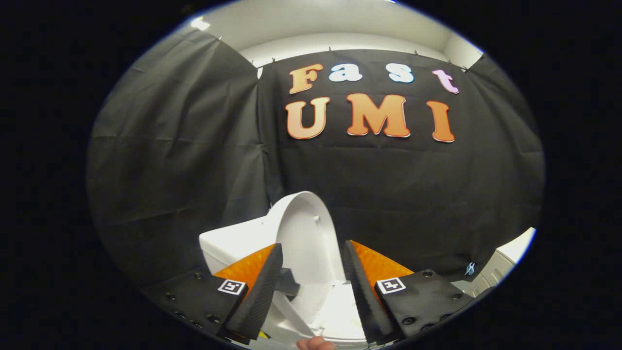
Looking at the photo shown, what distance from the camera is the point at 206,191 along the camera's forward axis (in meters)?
0.760

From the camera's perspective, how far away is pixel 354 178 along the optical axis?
0.933m

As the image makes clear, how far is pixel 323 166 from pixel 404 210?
594 millimetres

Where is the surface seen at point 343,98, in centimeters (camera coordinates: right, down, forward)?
(18.8, -64.4, 92.8)

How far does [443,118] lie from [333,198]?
96.4cm

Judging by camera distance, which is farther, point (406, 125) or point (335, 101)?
point (335, 101)

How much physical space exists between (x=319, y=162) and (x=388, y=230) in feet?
2.155

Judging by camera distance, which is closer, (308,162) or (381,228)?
(381,228)

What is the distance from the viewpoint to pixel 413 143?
789mm

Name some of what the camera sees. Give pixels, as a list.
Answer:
- toilet lid (306,228)
- white tank (228,243)
- black booth wall (170,146)

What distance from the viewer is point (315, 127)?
3.311 ft

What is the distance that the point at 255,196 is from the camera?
1.038 meters

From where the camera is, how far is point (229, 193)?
2.914ft

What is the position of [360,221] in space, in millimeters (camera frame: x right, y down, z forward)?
(276, 281, 927)

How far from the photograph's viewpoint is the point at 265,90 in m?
1.109

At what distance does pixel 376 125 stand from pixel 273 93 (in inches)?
35.58

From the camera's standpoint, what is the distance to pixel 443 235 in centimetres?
71.6

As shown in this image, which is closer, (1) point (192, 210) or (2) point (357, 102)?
(1) point (192, 210)
